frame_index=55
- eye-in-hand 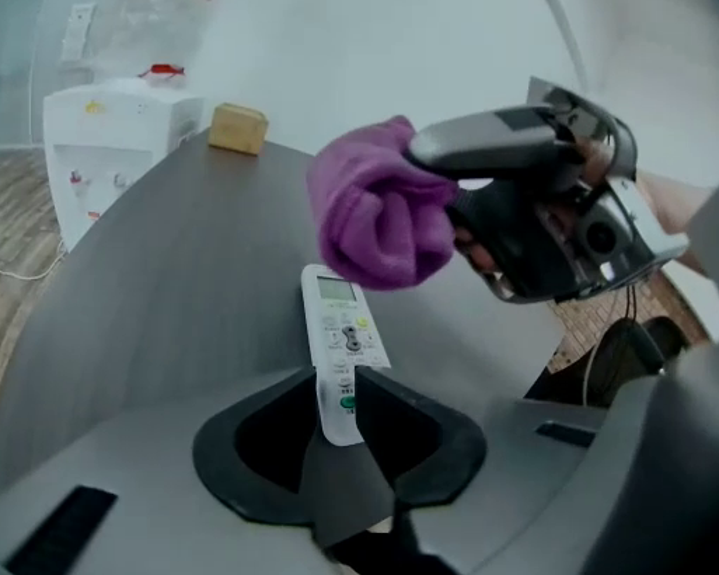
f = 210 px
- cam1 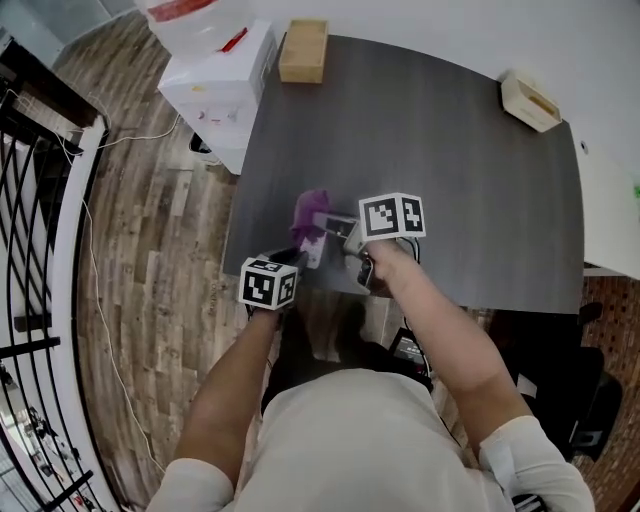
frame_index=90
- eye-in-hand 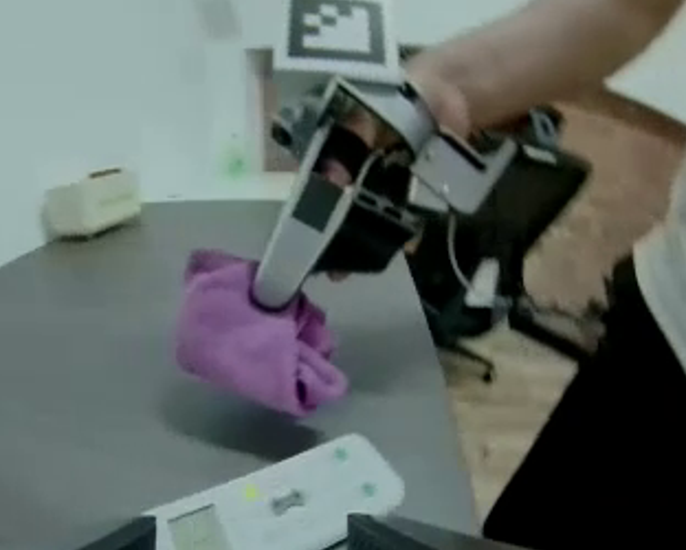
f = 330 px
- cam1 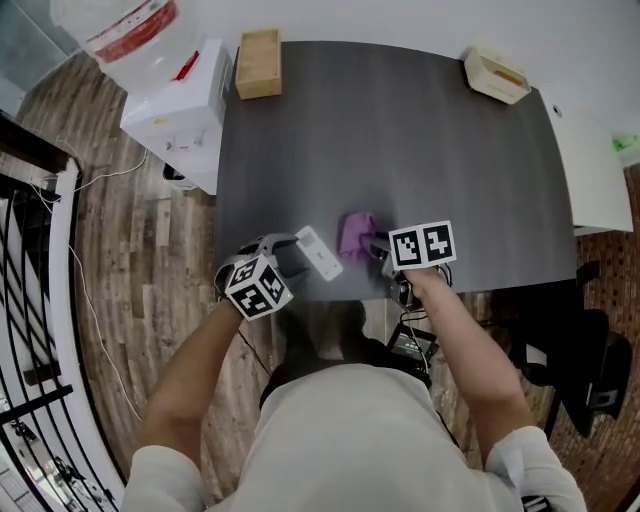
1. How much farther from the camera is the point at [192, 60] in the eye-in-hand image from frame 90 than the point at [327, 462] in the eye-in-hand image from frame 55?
46.7 inches.
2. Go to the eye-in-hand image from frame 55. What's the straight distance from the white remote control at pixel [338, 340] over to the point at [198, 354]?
3.2 inches.
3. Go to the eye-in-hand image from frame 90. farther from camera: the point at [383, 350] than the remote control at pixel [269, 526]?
Yes.
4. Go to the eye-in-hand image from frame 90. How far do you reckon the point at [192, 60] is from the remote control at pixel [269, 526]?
66.0 inches.
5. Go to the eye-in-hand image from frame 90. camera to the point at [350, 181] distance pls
7.2 inches.
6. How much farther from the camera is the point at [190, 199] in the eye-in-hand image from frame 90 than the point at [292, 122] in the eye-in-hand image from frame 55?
19.8 inches.
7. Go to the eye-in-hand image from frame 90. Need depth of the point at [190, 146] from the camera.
51.0 inches.
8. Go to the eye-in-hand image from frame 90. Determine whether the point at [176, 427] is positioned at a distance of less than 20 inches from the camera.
Yes.
